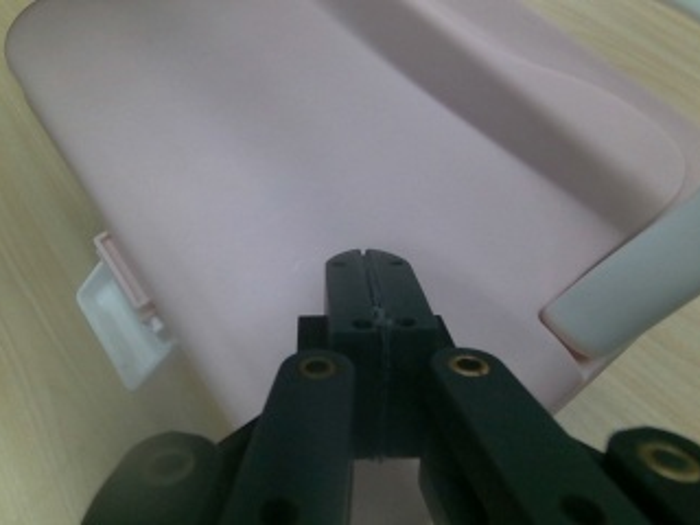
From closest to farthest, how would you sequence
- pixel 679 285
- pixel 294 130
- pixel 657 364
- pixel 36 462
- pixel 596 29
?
pixel 679 285 → pixel 294 130 → pixel 36 462 → pixel 657 364 → pixel 596 29

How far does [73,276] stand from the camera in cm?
28.2

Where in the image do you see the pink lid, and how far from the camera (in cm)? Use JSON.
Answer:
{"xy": [296, 141], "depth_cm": 13.0}

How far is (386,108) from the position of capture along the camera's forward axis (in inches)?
5.10

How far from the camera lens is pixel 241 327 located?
0.339 ft

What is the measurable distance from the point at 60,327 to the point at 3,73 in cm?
22.3

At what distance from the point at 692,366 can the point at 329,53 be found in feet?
0.823

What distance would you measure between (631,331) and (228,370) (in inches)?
3.18

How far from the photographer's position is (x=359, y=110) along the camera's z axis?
130mm

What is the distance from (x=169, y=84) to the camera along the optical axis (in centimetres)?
14.1

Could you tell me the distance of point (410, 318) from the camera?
8.1 centimetres

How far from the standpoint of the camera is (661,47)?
348 mm

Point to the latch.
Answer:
(123,318)

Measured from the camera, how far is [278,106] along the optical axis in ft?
0.446

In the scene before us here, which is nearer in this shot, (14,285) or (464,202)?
(464,202)

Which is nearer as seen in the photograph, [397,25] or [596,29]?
[397,25]

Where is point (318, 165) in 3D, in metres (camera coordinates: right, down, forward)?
(-0.008, -0.025, 0.124)

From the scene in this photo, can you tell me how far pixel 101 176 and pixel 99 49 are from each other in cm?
4.7

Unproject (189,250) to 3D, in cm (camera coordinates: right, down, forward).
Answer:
(-4.1, -0.3, 11.9)
